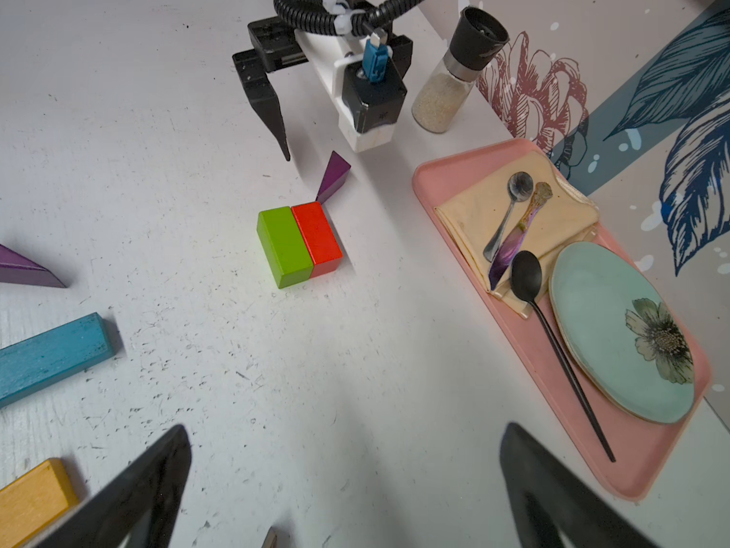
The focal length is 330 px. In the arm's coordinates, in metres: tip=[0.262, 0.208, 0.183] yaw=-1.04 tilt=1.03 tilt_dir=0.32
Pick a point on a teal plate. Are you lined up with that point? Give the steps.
Teal plate: pixel (624, 339)
Going straight down, the gripper lands at: (268, 451)
Gap right in the image ≈ 0.400 m
Gap up in the image ≈ 0.115 m
Image right, in the arm's axes = (cos(yaw), sin(yaw)) = (cos(-1.04), sin(-1.04)) = (0.506, -0.862)
Image up, in the arm's axes = (-sin(yaw), cos(yaw)) = (0.862, 0.506)
Move = gap right · image right + gap up · image up = 0.400 · (0.506, -0.862) + 0.115 · (0.862, 0.506) = (0.302, -0.287) m
Goal = tip + move = (0.262, 0.208) + (0.302, -0.287) = (0.564, -0.079) m
Distance to move = √(0.302² + (-0.287)²) = 0.417 m
Lined up (within 0.02 m)? 0.417 ≥ 0.02, so no
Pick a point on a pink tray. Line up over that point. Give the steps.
Pink tray: pixel (640, 440)
Going straight down, the gripper lands at: (268, 451)
Gap right in the image ≈ 0.378 m
Gap up in the image ≈ 0.016 m
Image right, in the arm's axes = (cos(yaw), sin(yaw)) = (cos(-1.04), sin(-1.04)) = (0.506, -0.862)
Image up, in the arm's axes = (-sin(yaw), cos(yaw)) = (0.862, 0.506)
Move = gap right · image right + gap up · image up = 0.378 · (0.506, -0.862) + 0.016 · (0.862, 0.506) = (0.205, -0.318) m
Goal = tip + move = (0.262, 0.208) + (0.205, -0.318) = (0.467, -0.110) m
Distance to move = √(0.205² + (-0.318)²) = 0.378 m
Lined up to begin with (within 0.02 m)? 0.378 ≥ 0.02, so no
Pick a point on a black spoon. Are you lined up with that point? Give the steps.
Black spoon: pixel (524, 267)
Going straight down, the gripper lands at: (268, 451)
Gap right in the image ≈ 0.261 m
Gap up in the image ≈ 0.175 m
Image right, in the arm's axes = (cos(yaw), sin(yaw)) = (cos(-1.04), sin(-1.04)) = (0.506, -0.862)
Image up, in the arm's axes = (-sin(yaw), cos(yaw)) = (0.862, 0.506)
Move = gap right · image right + gap up · image up = 0.261 · (0.506, -0.862) + 0.175 · (0.862, 0.506) = (0.283, -0.136) m
Goal = tip + move = (0.262, 0.208) + (0.283, -0.136) = (0.545, 0.072) m
Distance to move = √(0.283² + (-0.136)²) = 0.314 m
Lined up (within 0.02 m)? 0.314 ≥ 0.02, so no
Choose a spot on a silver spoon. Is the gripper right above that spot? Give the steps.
Silver spoon: pixel (521, 181)
Going straight down, the gripper lands at: (268, 451)
Gap right in the image ≈ 0.298 m
Gap up in the image ≈ 0.308 m
Image right, in the arm's axes = (cos(yaw), sin(yaw)) = (cos(-1.04), sin(-1.04)) = (0.506, -0.862)
Image up, in the arm's axes = (-sin(yaw), cos(yaw)) = (0.862, 0.506)
Move = gap right · image right + gap up · image up = 0.298 · (0.506, -0.862) + 0.308 · (0.862, 0.506) = (0.416, -0.101) m
Goal = tip + move = (0.262, 0.208) + (0.416, -0.101) = (0.678, 0.107) m
Distance to move = √(0.416² + (-0.101)²) = 0.428 m
Lined up (within 0.02 m)? 0.428 ≥ 0.02, so no
